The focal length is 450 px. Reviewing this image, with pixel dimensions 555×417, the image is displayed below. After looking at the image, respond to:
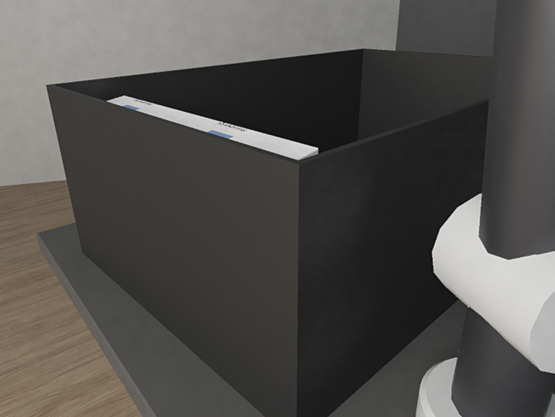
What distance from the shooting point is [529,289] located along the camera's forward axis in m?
0.234

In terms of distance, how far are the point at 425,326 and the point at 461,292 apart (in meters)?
0.178

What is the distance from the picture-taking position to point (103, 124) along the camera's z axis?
42.2 centimetres

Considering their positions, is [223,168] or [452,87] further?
[452,87]

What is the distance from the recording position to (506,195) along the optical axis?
238 mm

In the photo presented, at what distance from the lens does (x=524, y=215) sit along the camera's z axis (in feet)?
0.770

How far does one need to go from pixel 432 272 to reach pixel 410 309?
0.041m

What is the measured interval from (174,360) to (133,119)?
22.1 cm

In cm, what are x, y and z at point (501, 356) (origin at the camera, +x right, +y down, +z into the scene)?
(13.8, 9.1, 27.6)

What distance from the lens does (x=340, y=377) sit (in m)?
0.353

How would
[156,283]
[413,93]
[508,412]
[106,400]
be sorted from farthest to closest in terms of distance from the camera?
[106,400] → [413,93] → [156,283] → [508,412]

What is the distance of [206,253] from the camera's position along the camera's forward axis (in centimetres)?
34.8

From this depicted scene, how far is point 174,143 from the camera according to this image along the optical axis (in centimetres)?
33.5

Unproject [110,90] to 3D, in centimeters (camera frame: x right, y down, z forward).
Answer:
(-20.8, -14.7, 55.6)

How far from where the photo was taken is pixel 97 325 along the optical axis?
46.2 cm

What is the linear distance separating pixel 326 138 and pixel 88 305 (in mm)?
549

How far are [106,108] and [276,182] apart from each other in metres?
0.225

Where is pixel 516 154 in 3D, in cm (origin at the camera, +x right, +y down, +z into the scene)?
(12.0, -2.7, 22.5)

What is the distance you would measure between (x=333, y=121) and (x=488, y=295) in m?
0.657

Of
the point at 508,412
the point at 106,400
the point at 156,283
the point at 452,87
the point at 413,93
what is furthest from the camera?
the point at 106,400

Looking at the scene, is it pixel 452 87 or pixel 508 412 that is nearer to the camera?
pixel 508 412

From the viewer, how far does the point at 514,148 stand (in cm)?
22.5
